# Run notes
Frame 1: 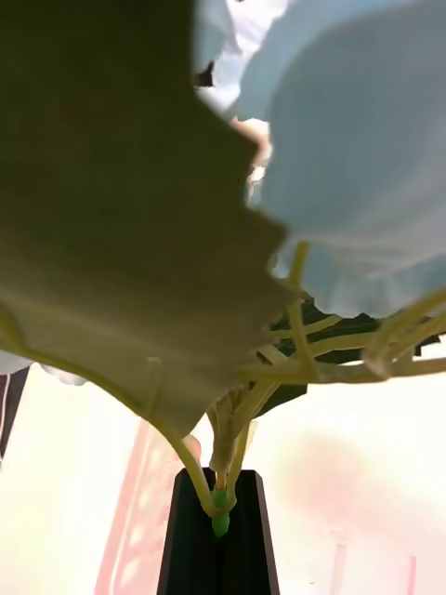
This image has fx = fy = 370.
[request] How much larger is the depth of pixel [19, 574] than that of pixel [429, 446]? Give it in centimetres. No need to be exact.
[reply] 5 centimeters
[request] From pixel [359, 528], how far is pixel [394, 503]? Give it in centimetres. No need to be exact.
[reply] 3 centimeters
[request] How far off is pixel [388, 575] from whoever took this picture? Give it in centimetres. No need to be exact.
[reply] 26 centimeters
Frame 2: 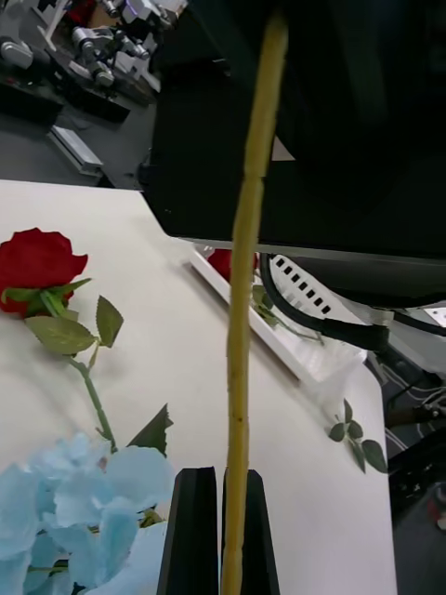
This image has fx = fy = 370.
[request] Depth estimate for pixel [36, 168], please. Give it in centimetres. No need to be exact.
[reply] 214 centimeters
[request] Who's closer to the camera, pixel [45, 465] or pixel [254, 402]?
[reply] Pixel [45, 465]
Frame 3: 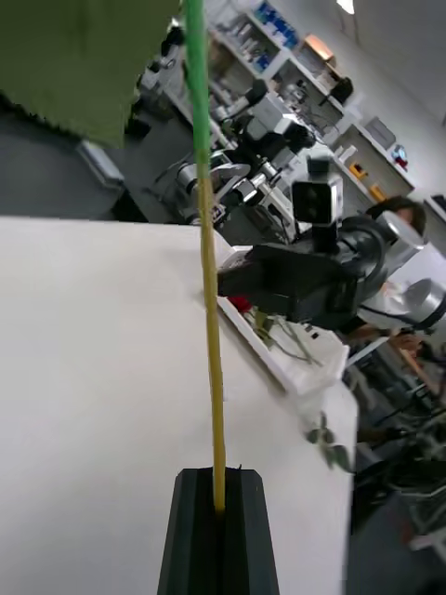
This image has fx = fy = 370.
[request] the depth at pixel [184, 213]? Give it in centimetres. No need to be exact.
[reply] 256 centimeters
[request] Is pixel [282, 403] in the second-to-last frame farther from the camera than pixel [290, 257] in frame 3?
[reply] Yes
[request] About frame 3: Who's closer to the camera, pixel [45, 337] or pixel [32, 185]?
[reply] Pixel [45, 337]
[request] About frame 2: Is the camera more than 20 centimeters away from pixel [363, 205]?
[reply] No
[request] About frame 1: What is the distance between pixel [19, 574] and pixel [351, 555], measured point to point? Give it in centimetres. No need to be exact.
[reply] 29 centimeters
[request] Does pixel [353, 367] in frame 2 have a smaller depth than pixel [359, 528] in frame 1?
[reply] No
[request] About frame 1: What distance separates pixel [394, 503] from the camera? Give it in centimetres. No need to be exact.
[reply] 27 centimeters
